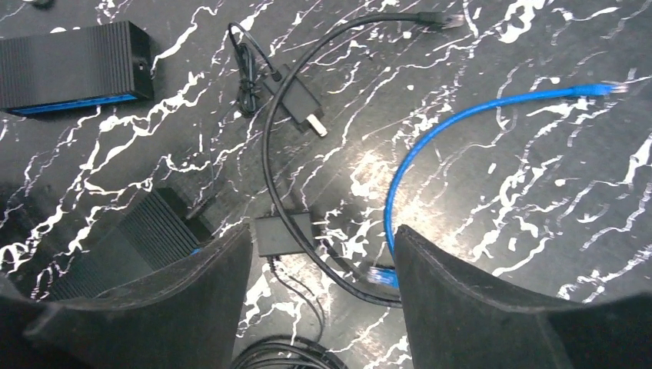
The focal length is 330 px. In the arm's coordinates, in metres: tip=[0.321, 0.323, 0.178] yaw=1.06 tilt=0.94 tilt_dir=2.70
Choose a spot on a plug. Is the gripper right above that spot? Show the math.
Plug: at (300, 103)
Spot straight below the gripper: (332, 217)
Gap right in the picture ≈ -0.024 m
Gap up in the picture ≈ 0.096 m
Picture right, in the arm's axes = (cos(yaw), sin(yaw)) = (cos(1.06), sin(1.06)) = (0.489, 0.872)
Picture up, in the arm's axes = (-sin(yaw), cos(yaw)) = (-0.872, 0.489)
Move = gap right · picture right + gap up · picture up = -0.024 · (0.489, 0.872) + 0.096 · (-0.872, 0.489) = (-0.095, 0.026) m
New position = tip + move = (0.321, 0.323) + (-0.095, 0.026) = (0.226, 0.349) m
Length of the move = √((-0.095)² + 0.026²) = 0.098 m
Lined up (within 0.02 m)? 0.098 ≥ 0.02, so no
